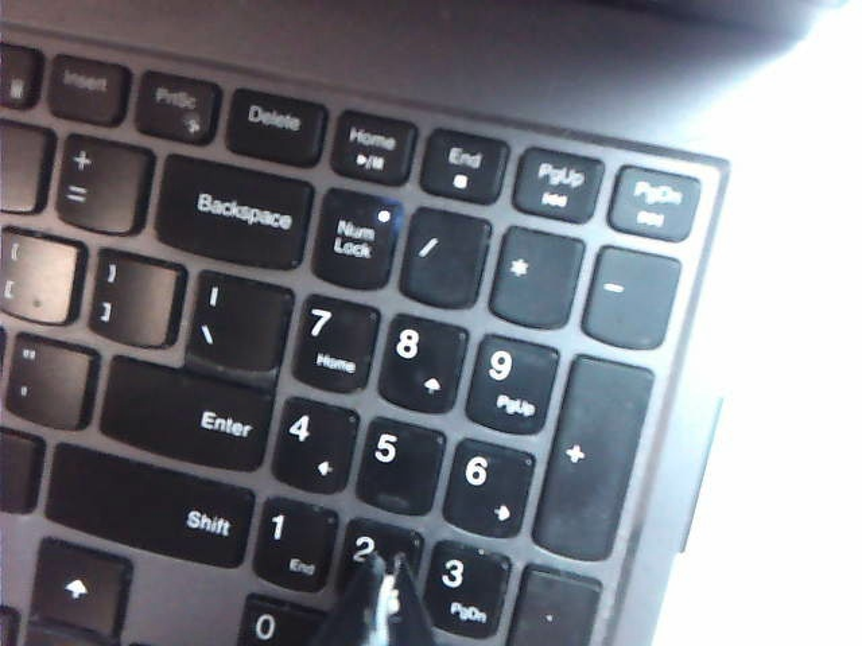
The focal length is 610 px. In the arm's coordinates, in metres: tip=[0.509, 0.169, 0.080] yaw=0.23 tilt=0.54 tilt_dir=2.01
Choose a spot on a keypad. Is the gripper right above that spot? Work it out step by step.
Keypad: pixel (404, 404)
Spot straight below the gripper: (397, 530)
Error right in the image ≈ 0.001 m
Error up in the image ≈ 0.022 m
Image right, in the arm's axes = (cos(yaw), sin(yaw)) = (cos(0.23), sin(0.23)) = (0.974, 0.228)
Image up, in the arm's axes = (-sin(yaw), cos(yaw)) = (-0.228, 0.974)
Move = error right × image right + error up × image up = 0.001 × (0.974, 0.228) + 0.022 × (-0.228, 0.974) = (-0.004, 0.022) m
Goal = tip + move = (0.509, 0.169) + (-0.004, 0.022) = (0.505, 0.191) m
Length of the move = √((-0.004)² + 0.022²) = 0.022 m
Lined up (within 0.02 m)? 0.022 ≥ 0.02, so no
